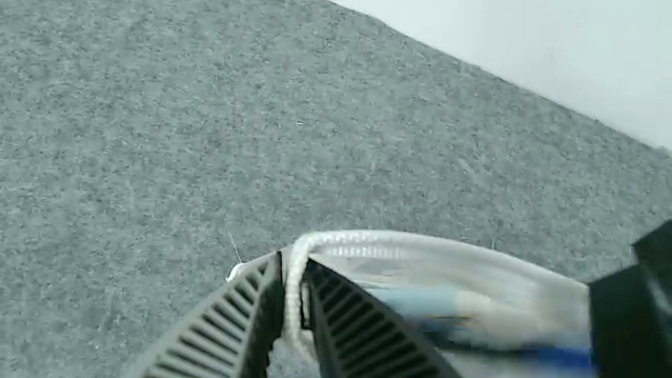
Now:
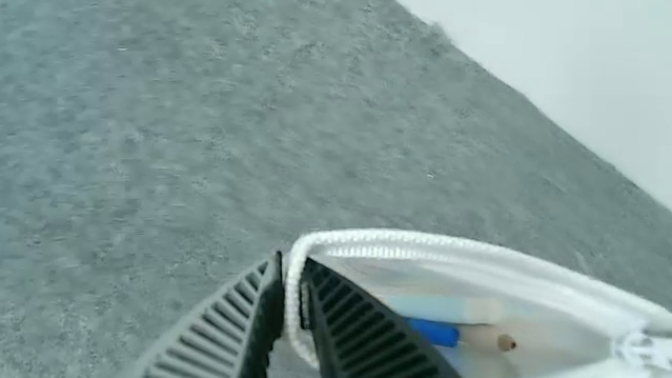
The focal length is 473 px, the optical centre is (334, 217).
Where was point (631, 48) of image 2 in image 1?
out of view
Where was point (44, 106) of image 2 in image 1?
out of view
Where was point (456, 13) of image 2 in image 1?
out of view
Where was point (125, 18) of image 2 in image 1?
out of view
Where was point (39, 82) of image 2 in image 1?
out of view
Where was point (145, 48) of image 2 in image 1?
out of view
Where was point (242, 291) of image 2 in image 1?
on the gripper
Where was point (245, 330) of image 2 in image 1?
on the gripper
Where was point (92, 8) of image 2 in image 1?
out of view
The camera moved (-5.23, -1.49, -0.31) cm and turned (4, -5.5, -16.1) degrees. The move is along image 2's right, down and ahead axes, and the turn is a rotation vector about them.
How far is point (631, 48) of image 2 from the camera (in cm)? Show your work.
Same point in image 1: out of view, so can't triangulate
Depth ≈ 39.4 cm
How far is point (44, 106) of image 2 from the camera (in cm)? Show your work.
Same point in image 1: out of view, so can't triangulate
Depth ≈ 34.0 cm
